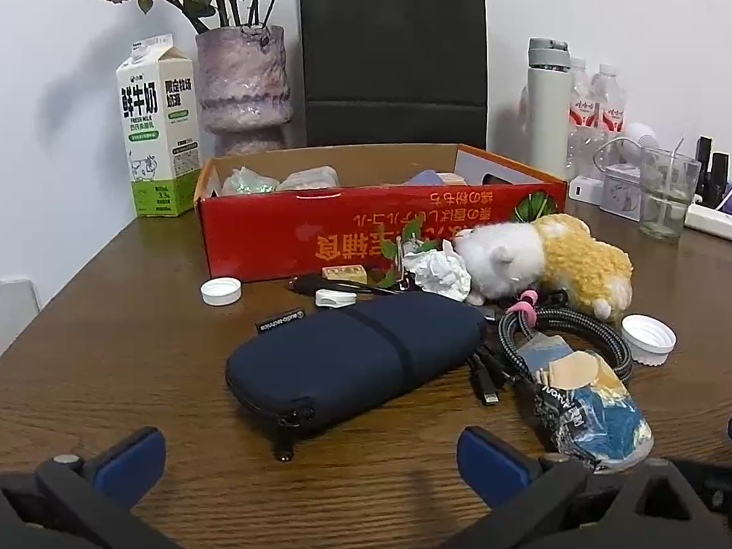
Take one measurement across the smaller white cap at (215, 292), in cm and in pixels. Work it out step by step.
Physical size ≈ 3.1 cm
Endpoints: (200, 292), (241, 292)
Size in the image = 241 − 200 = 41 px
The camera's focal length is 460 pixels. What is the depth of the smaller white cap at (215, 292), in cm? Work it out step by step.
Depth = focal length × physical size ÷ size in the image = 460 × 3.1 ÷ 41 = 34.8 cm
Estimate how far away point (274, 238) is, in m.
0.35
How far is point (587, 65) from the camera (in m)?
0.60
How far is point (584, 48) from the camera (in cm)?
58.9
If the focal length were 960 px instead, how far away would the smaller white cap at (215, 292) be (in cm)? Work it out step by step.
Depth = focal length × physical size ÷ size in the image = 960 × 3.1 ÷ 41 = 72.6 cm
